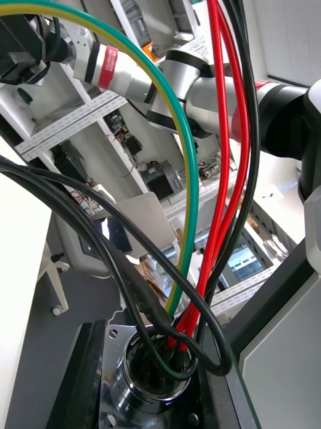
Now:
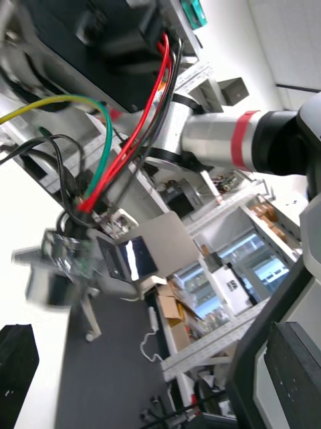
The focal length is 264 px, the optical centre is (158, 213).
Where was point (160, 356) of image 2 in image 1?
hidden
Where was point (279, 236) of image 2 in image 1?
[252, 226]
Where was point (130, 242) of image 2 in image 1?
[105, 219]
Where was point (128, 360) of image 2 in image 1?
hidden
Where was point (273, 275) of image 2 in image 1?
[241, 263]
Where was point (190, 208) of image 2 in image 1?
[170, 190]
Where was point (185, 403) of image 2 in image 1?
hidden
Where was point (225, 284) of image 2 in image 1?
[197, 269]
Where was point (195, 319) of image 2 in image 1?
[164, 300]
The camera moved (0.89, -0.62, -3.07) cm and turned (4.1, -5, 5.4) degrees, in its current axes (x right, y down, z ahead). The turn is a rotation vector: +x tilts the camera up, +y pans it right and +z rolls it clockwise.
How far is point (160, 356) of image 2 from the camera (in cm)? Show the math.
In image 1: hidden, so can't triangulate
Estimated depth ≈ 256.1 cm
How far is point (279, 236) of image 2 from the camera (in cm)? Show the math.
In image 1: (252, 226)
Lens distortion: small
With the camera's turn undone = (252, 226) rotated by (-4.1, 5, -5.4) degrees = (281, 235)
Shift in x = 281 - 279 = 2 px, too small to triangulate
Estimated depth ≈ 358.0 cm
